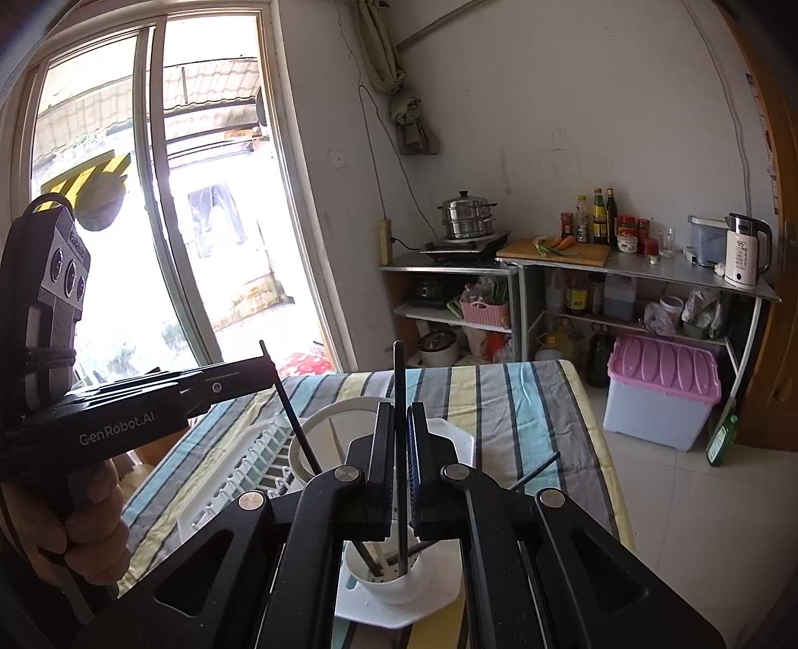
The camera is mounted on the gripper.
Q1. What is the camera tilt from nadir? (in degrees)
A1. 67

